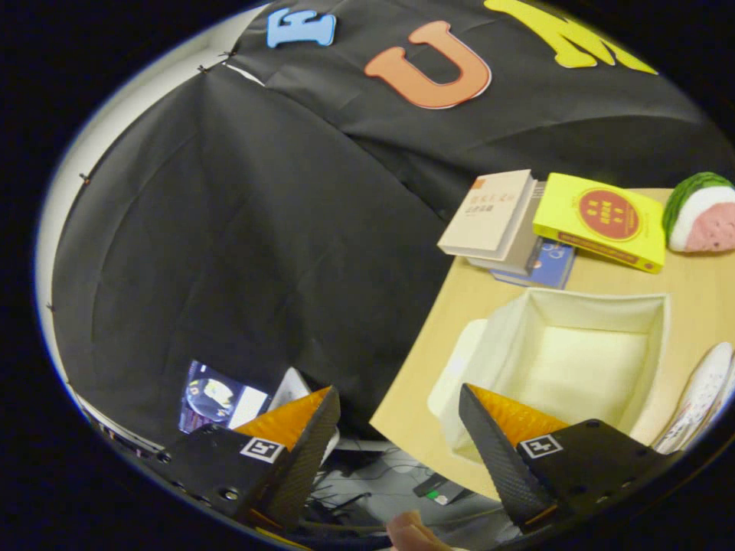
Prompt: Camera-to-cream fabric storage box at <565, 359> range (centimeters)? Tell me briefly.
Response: 28 cm, roughly.

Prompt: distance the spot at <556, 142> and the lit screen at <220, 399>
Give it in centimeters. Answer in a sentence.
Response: The distance is about 131 cm.

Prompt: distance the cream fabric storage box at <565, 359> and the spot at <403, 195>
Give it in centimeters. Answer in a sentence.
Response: I'd say 81 cm.

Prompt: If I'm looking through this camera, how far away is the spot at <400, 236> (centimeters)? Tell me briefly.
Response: Estimated at 91 cm.

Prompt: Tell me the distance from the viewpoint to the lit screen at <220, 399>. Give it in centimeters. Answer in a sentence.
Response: It's 61 cm away.

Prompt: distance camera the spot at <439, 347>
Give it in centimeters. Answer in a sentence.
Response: The camera is 52 cm from the spot at <439, 347>.

